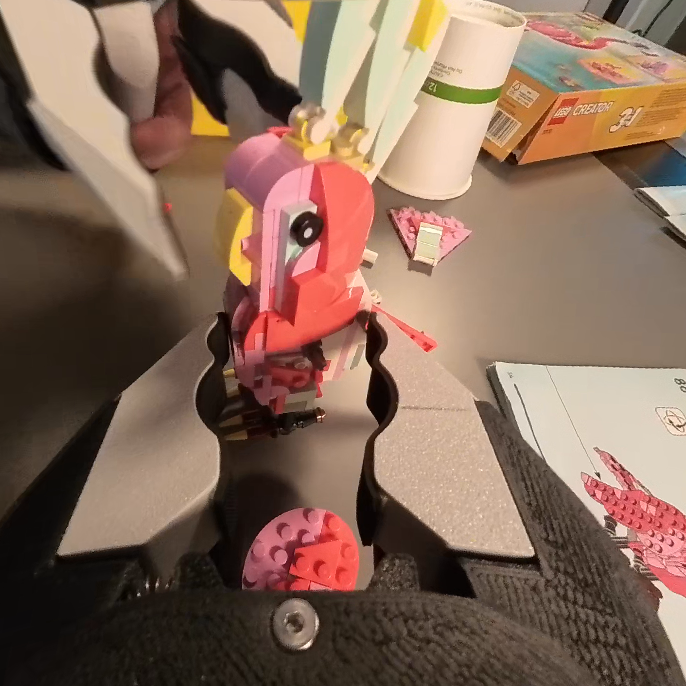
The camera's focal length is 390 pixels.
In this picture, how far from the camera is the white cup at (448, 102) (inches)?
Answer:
11.2
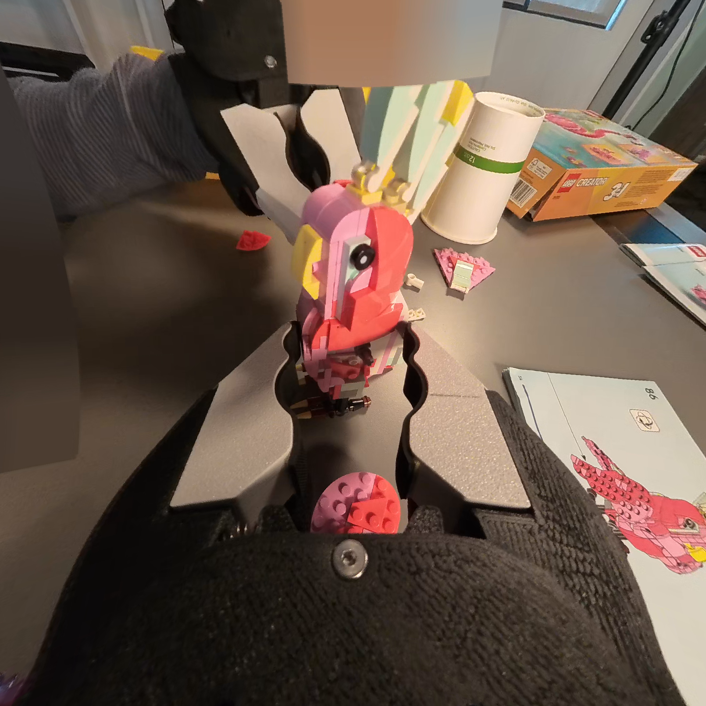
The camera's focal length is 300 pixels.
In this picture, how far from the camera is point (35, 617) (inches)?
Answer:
4.6
